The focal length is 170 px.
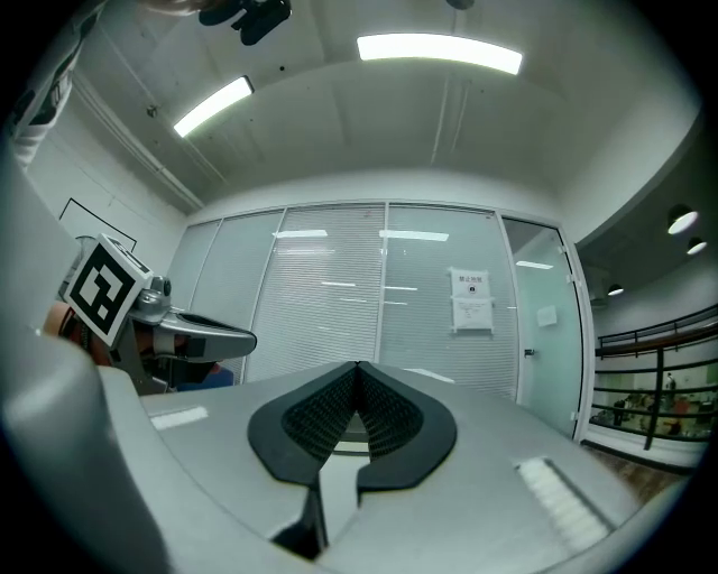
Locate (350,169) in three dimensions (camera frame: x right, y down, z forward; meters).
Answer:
(-0.106, -1.267, 1.737)

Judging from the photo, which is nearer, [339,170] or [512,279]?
[512,279]

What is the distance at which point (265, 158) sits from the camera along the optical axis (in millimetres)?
2114

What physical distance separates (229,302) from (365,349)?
1.352 metres

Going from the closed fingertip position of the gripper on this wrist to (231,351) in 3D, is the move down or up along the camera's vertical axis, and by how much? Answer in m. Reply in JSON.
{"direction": "down", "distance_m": 0.020}

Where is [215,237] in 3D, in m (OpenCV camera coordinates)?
(-1.858, -0.551, 1.751)

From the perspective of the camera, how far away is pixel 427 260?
125.4 cm

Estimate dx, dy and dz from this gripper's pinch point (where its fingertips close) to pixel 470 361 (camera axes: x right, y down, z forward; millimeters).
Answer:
(766, 509, 858)

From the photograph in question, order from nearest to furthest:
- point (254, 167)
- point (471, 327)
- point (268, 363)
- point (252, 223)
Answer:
point (471, 327) → point (268, 363) → point (252, 223) → point (254, 167)

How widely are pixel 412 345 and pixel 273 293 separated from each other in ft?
3.881

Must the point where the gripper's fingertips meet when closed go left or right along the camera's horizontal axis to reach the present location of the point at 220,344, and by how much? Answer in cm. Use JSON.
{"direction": "left", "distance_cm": 12.6}

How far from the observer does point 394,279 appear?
4.098 ft

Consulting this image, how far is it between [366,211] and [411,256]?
0.610 m

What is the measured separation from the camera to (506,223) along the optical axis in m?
1.286

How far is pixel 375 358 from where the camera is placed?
1.063 metres

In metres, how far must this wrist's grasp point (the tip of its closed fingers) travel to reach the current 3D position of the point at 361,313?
1.106

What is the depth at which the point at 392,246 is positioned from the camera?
1345mm

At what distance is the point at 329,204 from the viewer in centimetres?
157.7

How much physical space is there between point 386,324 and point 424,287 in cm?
39.0

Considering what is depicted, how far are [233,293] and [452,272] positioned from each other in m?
1.947

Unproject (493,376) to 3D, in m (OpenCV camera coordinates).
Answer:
(0.927, 0.673, 0.894)

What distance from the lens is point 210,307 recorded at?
54.95 inches

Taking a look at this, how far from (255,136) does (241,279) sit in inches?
85.38

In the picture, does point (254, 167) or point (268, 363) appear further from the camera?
point (254, 167)

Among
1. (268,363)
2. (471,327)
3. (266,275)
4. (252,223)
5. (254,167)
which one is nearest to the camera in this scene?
(471,327)

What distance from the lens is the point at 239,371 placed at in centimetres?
113.9

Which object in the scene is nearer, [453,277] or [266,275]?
[453,277]
